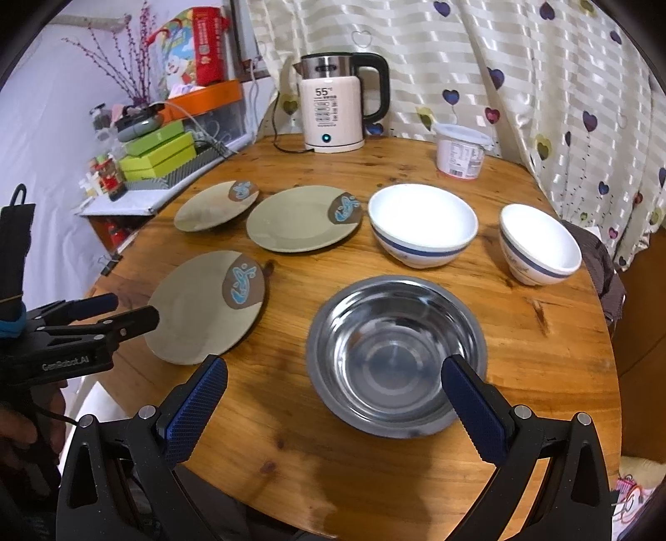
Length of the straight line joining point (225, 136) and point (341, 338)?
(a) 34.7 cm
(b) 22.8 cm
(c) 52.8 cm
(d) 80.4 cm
(d)

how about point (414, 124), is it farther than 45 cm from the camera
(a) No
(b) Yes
(b)

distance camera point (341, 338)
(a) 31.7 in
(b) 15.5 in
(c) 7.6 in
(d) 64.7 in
(c)

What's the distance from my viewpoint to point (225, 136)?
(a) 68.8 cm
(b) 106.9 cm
(a)

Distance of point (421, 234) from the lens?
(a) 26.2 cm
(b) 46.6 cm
(a)

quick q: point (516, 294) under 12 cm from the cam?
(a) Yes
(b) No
(b)

